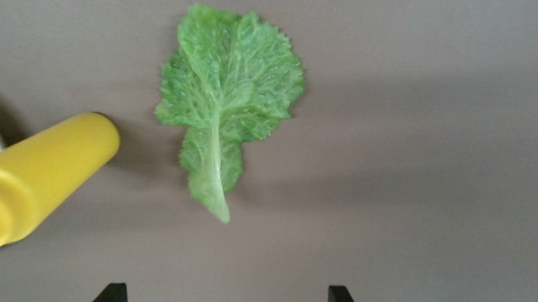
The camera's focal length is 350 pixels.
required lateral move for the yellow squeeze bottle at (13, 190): left
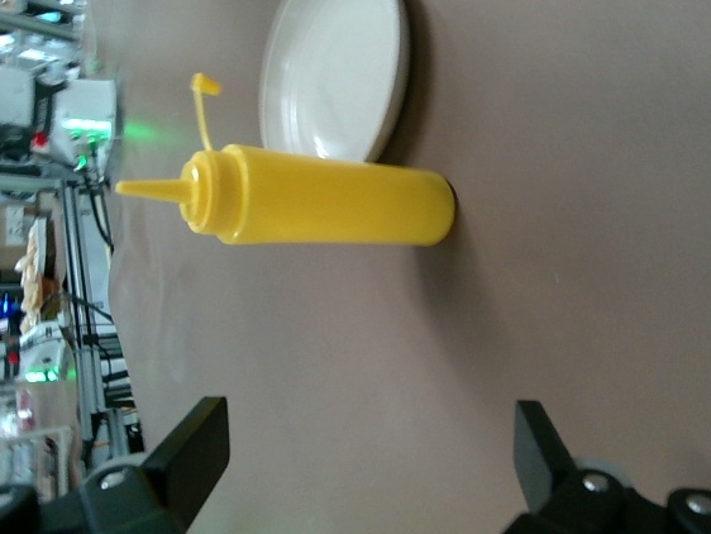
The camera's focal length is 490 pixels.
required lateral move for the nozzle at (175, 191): left
